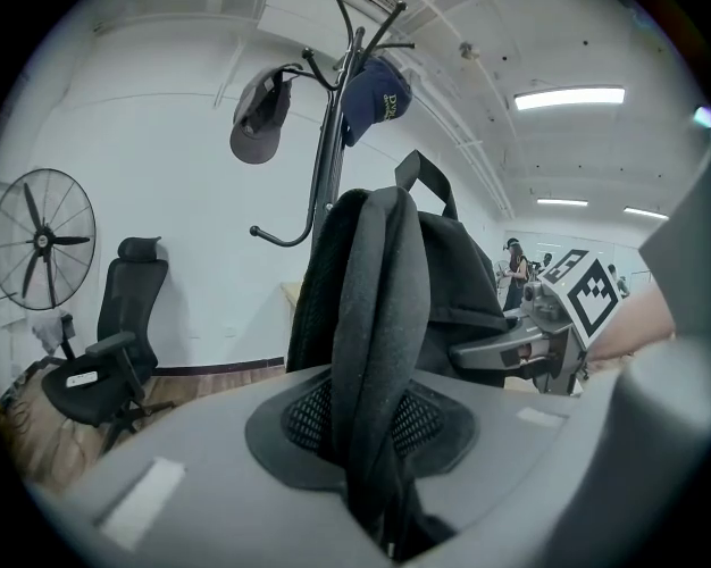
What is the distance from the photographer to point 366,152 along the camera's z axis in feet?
4.64

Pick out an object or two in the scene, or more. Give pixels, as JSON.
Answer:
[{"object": "padded strap", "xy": [375, 337]}]

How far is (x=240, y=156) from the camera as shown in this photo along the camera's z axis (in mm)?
260

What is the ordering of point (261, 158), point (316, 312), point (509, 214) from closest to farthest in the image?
point (316, 312) → point (261, 158) → point (509, 214)

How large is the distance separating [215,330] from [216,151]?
4.141 feet

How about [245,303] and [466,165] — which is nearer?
[245,303]

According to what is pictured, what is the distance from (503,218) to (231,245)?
20.919ft

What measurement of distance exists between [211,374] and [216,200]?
131.3 centimetres

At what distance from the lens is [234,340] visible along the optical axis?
3.676ft

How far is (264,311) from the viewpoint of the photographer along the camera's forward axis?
121.1 cm

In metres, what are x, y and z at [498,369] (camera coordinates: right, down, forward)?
(0.132, 0.080, 0.122)

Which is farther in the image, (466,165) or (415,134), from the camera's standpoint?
(466,165)

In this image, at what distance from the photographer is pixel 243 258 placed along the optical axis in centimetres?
106.5

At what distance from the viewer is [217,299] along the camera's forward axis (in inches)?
39.93

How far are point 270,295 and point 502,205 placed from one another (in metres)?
5.00

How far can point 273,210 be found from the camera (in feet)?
3.65

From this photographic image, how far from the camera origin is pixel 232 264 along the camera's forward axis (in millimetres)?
1028

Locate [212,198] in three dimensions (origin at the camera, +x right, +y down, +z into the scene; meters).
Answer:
(-0.939, -0.565, 0.862)
